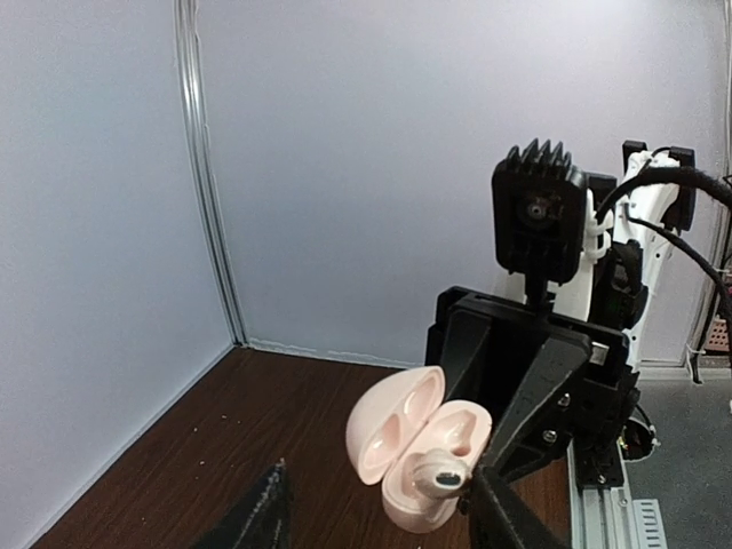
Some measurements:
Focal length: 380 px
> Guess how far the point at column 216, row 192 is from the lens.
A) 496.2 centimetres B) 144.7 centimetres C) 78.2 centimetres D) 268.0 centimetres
C
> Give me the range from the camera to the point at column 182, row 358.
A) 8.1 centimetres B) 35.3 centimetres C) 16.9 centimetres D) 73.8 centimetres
D
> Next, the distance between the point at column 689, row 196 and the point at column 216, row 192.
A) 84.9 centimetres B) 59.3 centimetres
A
